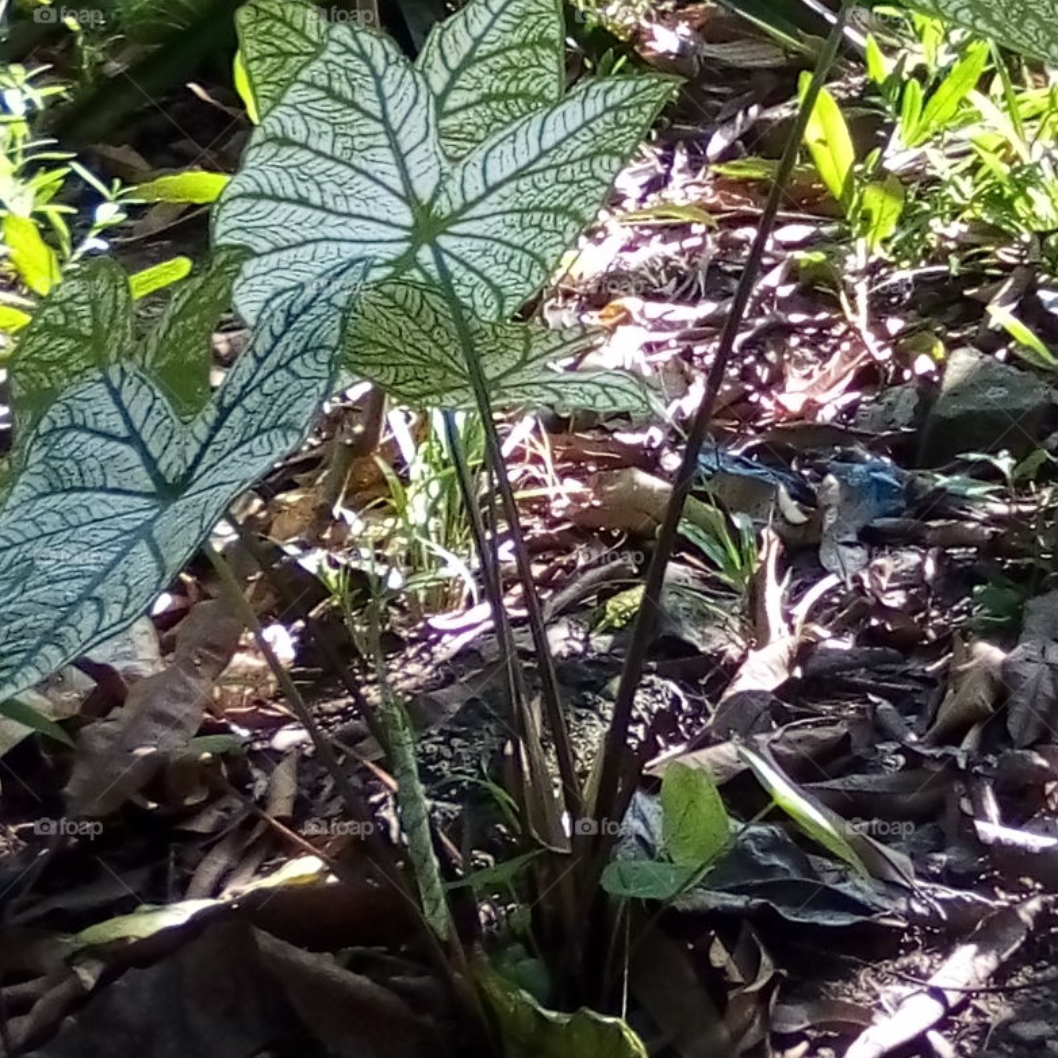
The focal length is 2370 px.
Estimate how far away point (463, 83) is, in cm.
94.7
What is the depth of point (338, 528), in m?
1.334
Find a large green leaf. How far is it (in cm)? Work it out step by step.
Location: (407, 184)
Endpoints: (223, 194), (625, 163)
Apparent size = sqrt((625 - 223)**2 + (194 - 163)**2) = 403 px
Physical size ~ 15.0 cm
Depth = focal length * physical size / apparent size = 2370 * 15.0 / 403 = 88.2 cm
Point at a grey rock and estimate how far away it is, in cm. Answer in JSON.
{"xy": [989, 409], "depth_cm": 137.4}
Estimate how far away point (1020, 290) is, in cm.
148.7
